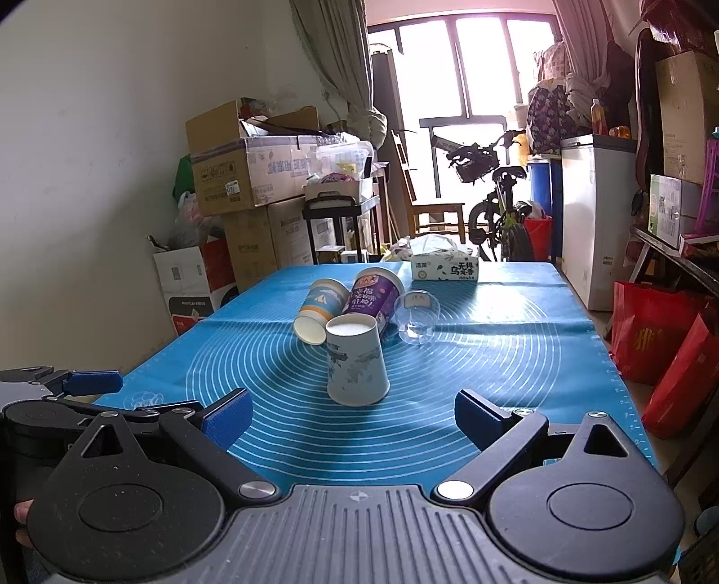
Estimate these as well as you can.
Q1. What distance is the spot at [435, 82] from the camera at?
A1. approximately 99.3 inches

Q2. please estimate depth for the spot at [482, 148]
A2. approximately 53.9 inches

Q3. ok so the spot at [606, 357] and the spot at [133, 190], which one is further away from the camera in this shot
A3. the spot at [133, 190]

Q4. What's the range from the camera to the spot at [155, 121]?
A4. approximately 44.7 inches

